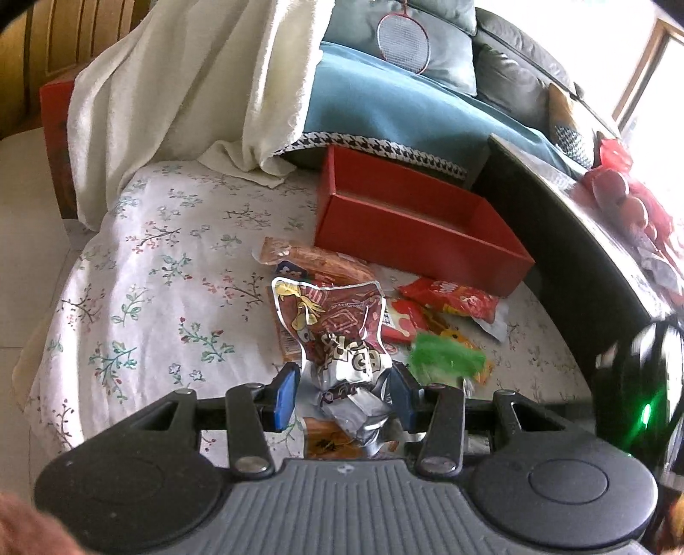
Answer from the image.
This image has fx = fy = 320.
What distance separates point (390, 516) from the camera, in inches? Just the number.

1.8

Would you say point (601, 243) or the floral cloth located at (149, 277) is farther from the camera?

point (601, 243)

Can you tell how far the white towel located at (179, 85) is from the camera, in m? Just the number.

0.301

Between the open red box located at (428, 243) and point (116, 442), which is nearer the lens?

point (116, 442)

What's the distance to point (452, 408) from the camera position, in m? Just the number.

0.086

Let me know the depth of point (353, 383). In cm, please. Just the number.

13.7

